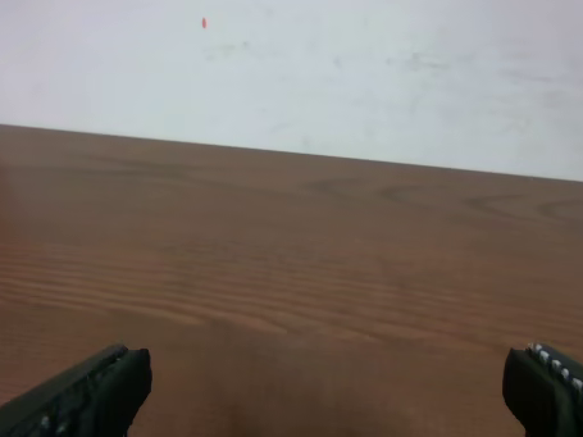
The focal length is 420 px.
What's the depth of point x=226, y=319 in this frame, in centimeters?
33.2

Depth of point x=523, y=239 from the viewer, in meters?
0.442

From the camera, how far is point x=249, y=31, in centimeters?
54.6

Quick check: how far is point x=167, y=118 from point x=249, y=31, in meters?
0.175

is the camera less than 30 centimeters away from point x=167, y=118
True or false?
False.

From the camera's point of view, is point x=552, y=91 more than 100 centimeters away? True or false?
False.

